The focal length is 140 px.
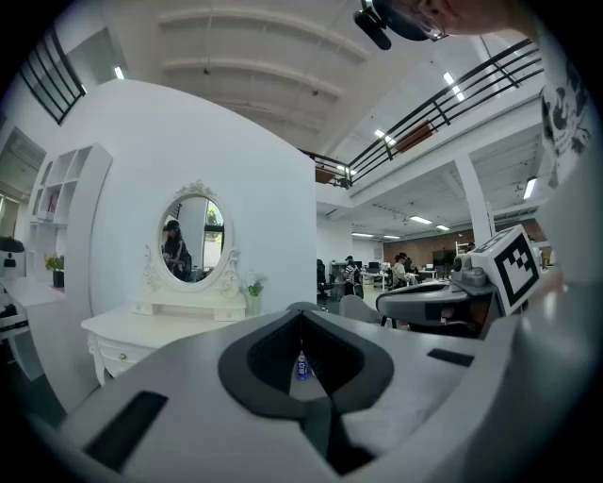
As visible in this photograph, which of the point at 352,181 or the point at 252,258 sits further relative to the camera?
the point at 352,181

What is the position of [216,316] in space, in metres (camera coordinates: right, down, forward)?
(-0.488, 0.429, 0.679)

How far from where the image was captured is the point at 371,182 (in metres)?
2.819

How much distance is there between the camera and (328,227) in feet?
14.535

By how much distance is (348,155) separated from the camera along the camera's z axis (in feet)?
14.382

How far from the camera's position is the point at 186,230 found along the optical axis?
756mm

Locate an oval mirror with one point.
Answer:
(194, 238)

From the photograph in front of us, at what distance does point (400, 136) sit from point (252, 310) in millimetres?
3757

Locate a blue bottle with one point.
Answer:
(302, 367)

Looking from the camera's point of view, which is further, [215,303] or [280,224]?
[280,224]

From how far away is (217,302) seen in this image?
73.8 centimetres

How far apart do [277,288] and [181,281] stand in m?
0.624

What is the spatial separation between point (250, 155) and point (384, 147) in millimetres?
3156

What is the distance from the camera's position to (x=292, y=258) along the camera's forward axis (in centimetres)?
104.0

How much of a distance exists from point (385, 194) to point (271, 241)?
9.143 ft

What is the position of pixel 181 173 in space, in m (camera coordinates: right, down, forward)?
(-0.806, -0.451, 0.725)

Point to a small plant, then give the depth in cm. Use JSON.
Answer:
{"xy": [252, 288], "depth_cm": 79.7}

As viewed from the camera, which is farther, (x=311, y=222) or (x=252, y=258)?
(x=311, y=222)

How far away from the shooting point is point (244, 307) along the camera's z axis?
0.734 m

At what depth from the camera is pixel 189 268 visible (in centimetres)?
74.4
